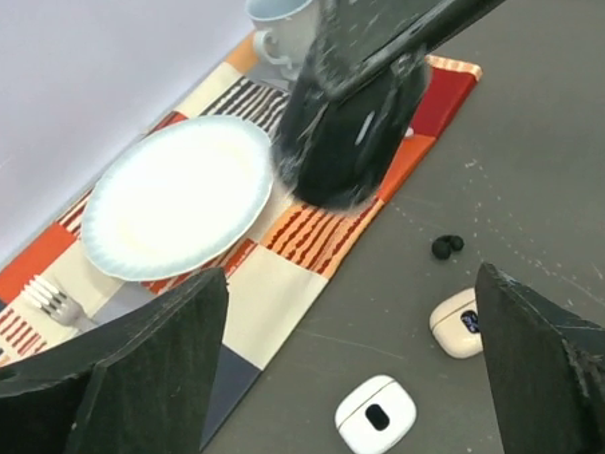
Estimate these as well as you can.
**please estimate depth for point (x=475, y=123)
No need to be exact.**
It's 20 in away.

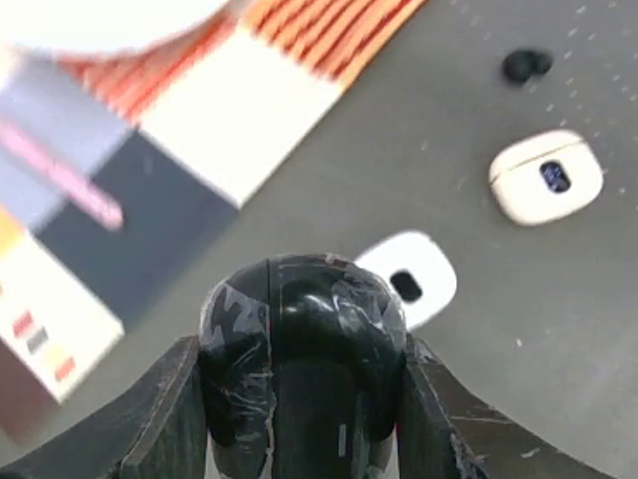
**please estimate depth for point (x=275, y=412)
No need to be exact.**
It's 5 in away.

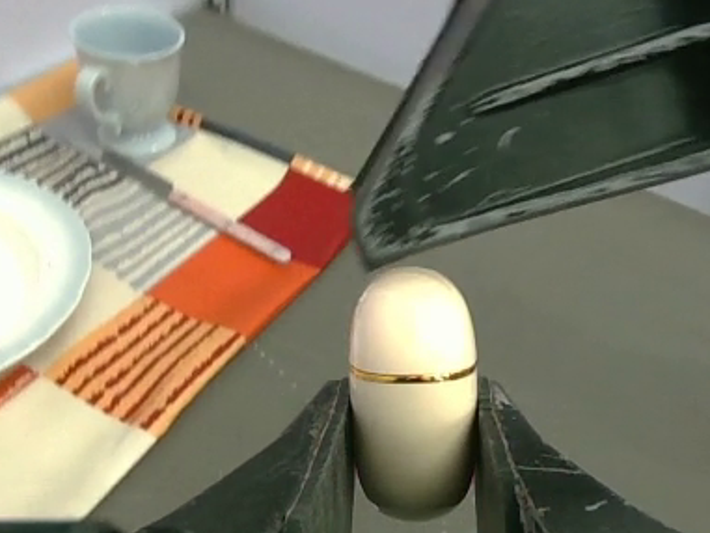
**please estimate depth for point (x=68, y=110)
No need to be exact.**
It's 26 in away.

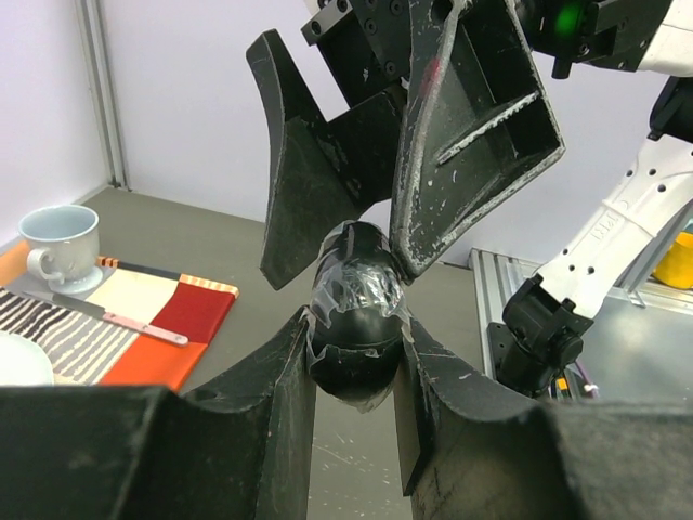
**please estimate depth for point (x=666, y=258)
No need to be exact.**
It's 32 in away.

